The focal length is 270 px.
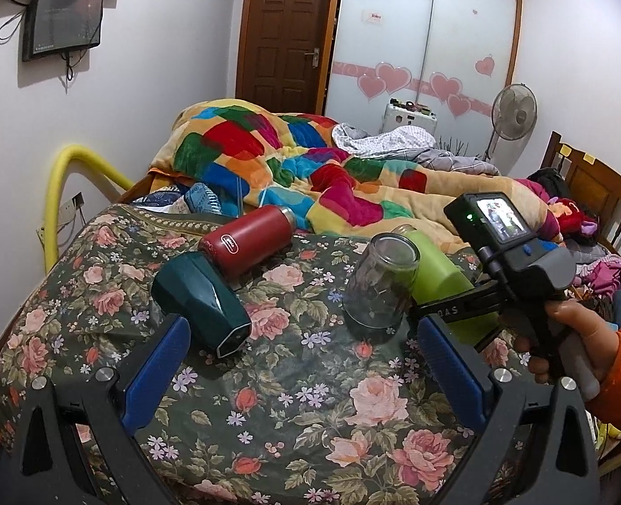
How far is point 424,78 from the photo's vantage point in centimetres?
168.1

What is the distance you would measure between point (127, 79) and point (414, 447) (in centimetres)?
175.9

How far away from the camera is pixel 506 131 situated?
1.38 m

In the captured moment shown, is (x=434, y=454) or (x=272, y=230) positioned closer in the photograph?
(x=434, y=454)

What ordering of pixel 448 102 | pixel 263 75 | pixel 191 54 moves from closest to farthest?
pixel 191 54, pixel 448 102, pixel 263 75

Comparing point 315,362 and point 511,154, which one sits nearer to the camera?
point 315,362

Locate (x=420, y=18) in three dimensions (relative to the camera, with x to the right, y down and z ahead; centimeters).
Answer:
(85.7, -174.9, 136.9)

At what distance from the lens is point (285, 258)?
36.0 centimetres

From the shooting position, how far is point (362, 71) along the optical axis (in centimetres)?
173.8

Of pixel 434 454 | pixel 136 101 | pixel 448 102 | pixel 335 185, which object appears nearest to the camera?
pixel 434 454

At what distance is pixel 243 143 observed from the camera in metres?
0.70

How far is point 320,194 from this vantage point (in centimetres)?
66.3

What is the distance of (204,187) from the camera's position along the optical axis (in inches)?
23.99

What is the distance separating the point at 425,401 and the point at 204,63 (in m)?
2.57

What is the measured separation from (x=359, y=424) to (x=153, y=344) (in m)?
0.20

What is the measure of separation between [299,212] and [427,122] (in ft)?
4.99

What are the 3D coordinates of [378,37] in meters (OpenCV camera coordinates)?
(0.527, -1.604, 1.544)

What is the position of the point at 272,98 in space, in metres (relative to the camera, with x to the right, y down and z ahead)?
(-0.383, -1.582, 2.489)

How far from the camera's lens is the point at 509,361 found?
25.2cm

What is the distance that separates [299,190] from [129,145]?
1225mm

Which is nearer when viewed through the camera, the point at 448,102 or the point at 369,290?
the point at 369,290

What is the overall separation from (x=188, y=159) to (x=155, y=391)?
2.373 feet

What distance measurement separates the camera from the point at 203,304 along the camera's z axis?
0.22 metres
